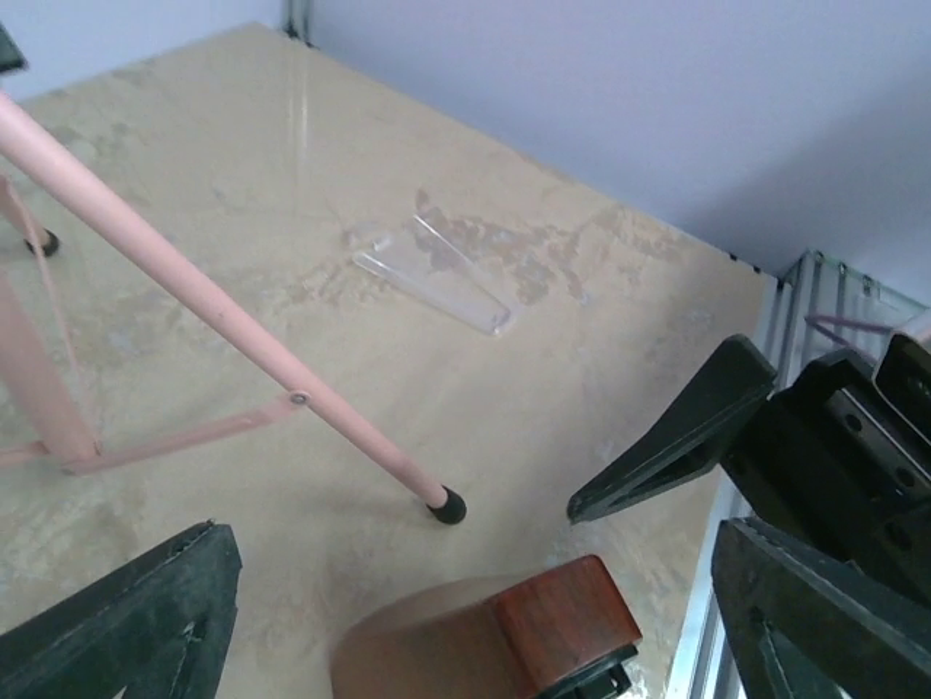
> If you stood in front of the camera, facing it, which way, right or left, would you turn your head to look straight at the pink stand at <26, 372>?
right
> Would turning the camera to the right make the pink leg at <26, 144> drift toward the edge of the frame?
yes
